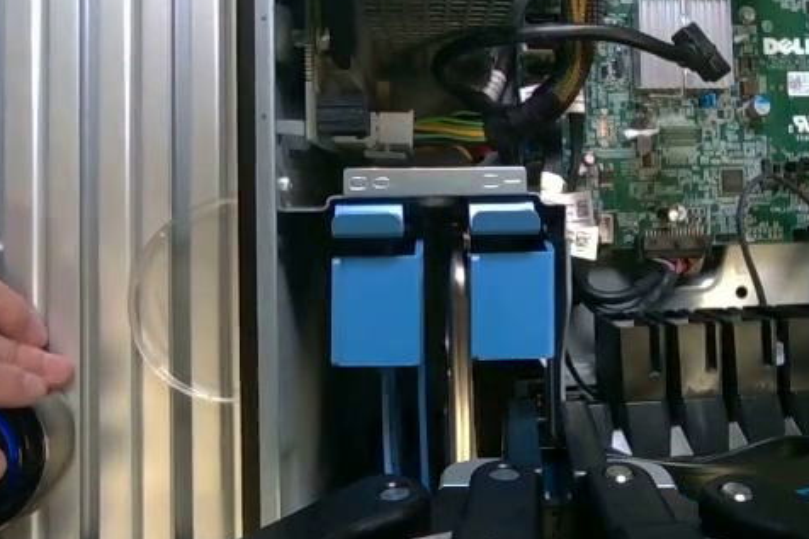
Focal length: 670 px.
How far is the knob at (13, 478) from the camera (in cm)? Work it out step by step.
Physical span ≈ 4.6 cm
Edge pixels: (13, 410), (13, 519)
Apparent span = 519 - 410 = 109 px
Depth = focal length · physical span / apparent span = 670 · 4.6 / 109 = 28.3 cm
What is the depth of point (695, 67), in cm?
24.9
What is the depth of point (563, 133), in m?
0.261
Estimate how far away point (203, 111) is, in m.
0.316
